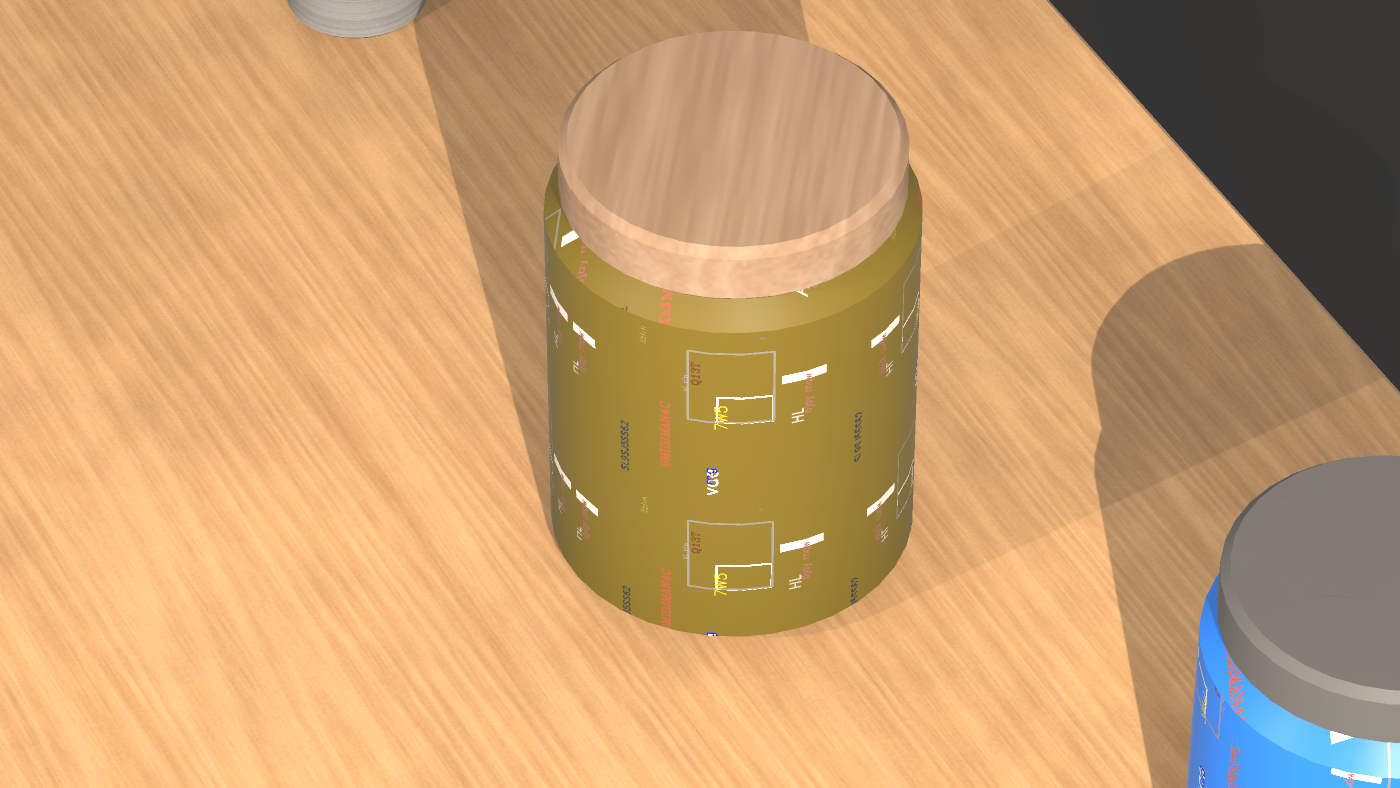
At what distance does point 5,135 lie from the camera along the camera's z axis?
1.477 meters

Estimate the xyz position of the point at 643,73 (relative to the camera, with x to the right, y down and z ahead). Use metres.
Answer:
(-0.012, -0.071, 1.309)

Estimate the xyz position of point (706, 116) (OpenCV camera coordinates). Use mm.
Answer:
(1, -61, 1299)

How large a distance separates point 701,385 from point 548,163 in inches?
7.61

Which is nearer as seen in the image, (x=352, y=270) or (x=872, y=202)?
(x=872, y=202)

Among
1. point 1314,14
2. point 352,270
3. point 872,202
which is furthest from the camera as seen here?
point 1314,14

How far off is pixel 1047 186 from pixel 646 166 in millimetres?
201

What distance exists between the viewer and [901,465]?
133.7 cm

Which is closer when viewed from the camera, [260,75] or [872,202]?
[872,202]

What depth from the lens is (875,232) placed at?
128.1 cm

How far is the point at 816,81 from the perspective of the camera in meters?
1.307

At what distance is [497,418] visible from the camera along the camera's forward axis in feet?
4.597

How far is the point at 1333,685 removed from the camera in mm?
1190

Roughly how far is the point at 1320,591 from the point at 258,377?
1.021 ft

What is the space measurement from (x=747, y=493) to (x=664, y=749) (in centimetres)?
6.1

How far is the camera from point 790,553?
132.4cm

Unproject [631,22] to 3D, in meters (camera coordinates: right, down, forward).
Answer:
(-0.017, -0.094, 1.510)

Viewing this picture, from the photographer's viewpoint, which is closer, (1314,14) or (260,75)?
(260,75)

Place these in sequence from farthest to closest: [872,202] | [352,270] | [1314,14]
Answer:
1. [1314,14]
2. [352,270]
3. [872,202]

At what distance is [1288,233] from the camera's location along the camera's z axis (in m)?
1.958

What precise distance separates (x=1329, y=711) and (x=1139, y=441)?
21.0 cm

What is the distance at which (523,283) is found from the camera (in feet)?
4.712

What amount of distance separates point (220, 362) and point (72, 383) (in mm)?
35
